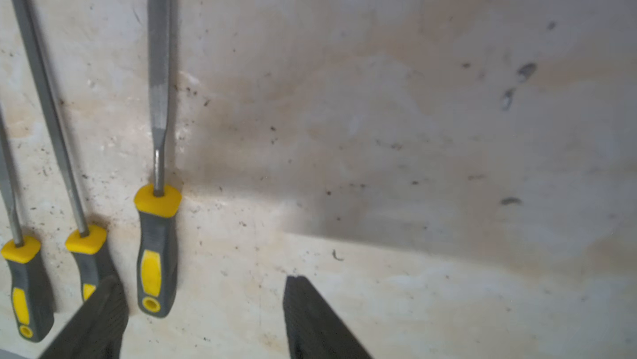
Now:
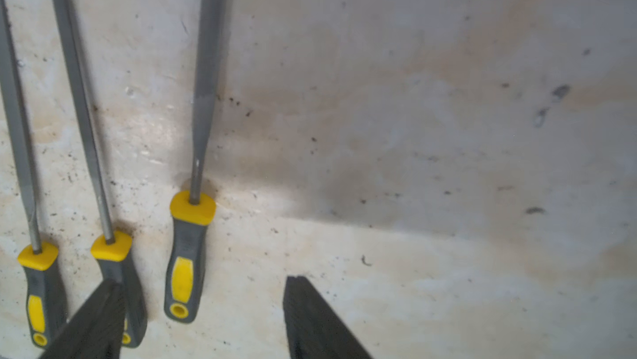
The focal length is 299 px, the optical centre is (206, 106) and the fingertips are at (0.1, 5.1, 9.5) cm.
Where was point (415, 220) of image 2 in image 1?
[384, 212]
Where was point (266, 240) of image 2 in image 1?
[235, 233]
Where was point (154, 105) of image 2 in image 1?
[115, 97]
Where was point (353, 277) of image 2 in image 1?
[326, 273]
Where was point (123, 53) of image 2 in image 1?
[82, 45]
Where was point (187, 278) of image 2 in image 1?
[155, 271]
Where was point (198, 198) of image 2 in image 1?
[162, 191]
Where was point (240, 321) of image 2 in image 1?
[218, 317]
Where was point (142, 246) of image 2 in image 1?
[118, 240]
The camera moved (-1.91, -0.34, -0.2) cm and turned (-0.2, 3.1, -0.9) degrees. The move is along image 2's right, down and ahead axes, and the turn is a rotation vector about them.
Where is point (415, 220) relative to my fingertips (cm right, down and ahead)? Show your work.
Match in image 1: (384, 212)
Lens distortion: small
Corrected for the turn = (384, 212) rotated by (0.2, -3.1, 0.9) degrees = (361, 210)
Disparity in x = 361 - 415 = -54 px
Pixels from centre = 361 - 206 = 155 px
Depth = (focal length * move right - pixels from centre * move ahead) / disparity = (299 * (-1.91) - 155 * (-0.2)) / (-54) = (-571.09 - (-31)) / (-54) = -540.09 / (-54) = 10.0 cm
Right of the camera ≈ 7.0 cm
Down from the camera ≈ 3.5 cm
From the fingertips = (right, down, depth) - fingertips = (7.0, 3.5, 10.0) - (0.1, 5.1, 9.5) = (6.9, -1.6, 0.5) cm
If I closed now, would that point be between the fingertips? no
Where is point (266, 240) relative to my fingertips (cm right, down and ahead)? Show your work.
Match in image 1: (235, 233)
Lens distortion: small
Corrected for the turn = (235, 233) rotated by (0.2, -3.1, 0.9) degrees = (217, 232)
Disparity in x = 217 - 266 = -49 px
Pixels from centre = 217 - 206 = 11 px
Depth = (focal length * move right - pixels from centre * move ahead) / disparity = (299 * (-1.91) - 11 * (-0.2)) / (-49) = (-571.09 - (-2.2)) / (-49) = -568.89 / (-49) = 11.6 cm
Right of the camera ≈ 2.3 cm
Down from the camera ≈ 4.8 cm
From the fingertips = (right, down, depth) - fingertips = (2.3, 4.8, 11.6) - (0.1, 5.1, 9.5) = (2.2, -0.3, 2.1) cm
If I closed now, would that point be between the fingertips? no
